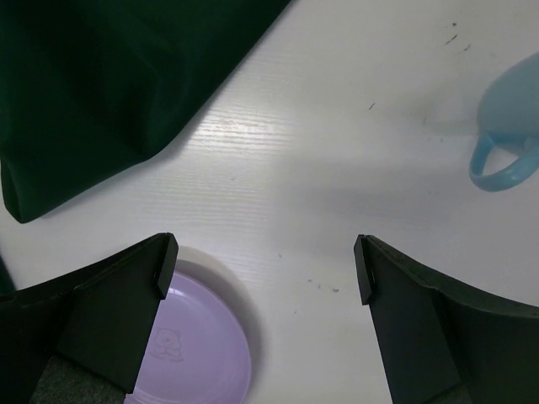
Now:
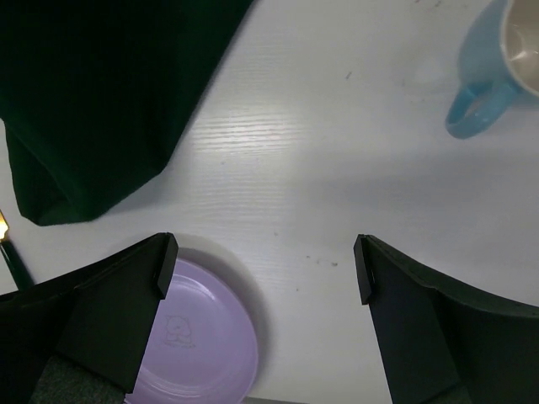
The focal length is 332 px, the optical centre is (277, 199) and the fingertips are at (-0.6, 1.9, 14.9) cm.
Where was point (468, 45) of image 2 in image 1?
[495, 95]
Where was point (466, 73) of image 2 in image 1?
[487, 120]
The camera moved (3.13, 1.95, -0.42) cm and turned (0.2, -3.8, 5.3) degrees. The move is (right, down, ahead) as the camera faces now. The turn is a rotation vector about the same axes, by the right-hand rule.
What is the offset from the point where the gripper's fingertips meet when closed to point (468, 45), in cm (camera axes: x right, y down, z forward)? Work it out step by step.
Match in image 1: (495, 95)
Lens distortion: small
Corrected for the turn = (495, 95) rotated by (-0.2, 3.8, -5.3) degrees = (516, 70)
Disparity in x = 516 - 468 = 48 px
Pixels from centre = 516 - 277 = 239 px
Depth = (focal length * move right - pixels from centre * move ahead) / disparity = (332 * 3.13 - 239 * (-0.42)) / 48 = (1039.16 - (-100.38)) / 48 = 1139.54 / 48 = 23.7 cm
Right of the camera: about 13.9 cm
Down from the camera: about -11.3 cm
From the fingertips = (right, down, depth) - fingertips = (13.9, -11.3, 23.7) - (-0.6, 1.9, 14.9) = (14.5, -13.2, 8.8) cm
Would the fingertips close on that exact spot? no
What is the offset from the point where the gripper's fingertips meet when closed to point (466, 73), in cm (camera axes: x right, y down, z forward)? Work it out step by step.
Match in image 1: (487, 120)
Lens distortion: small
Corrected for the turn = (487, 120) rotated by (-0.2, 3.8, -5.3) degrees = (510, 97)
Disparity in x = 510 - 466 = 44 px
Pixels from centre = 510 - 277 = 233 px
Depth = (focal length * move right - pixels from centre * move ahead) / disparity = (332 * 3.13 - 233 * (-0.42)) / 44 = (1039.16 - (-97.86)) / 44 = 1137.02 / 44 = 25.8 cm
Right of the camera: about 14.9 cm
Down from the camera: about -10.0 cm
From the fingertips = (right, down, depth) - fingertips = (14.9, -10.0, 25.8) - (-0.6, 1.9, 14.9) = (15.5, -11.9, 10.9) cm
Would the fingertips close on that exact spot? no
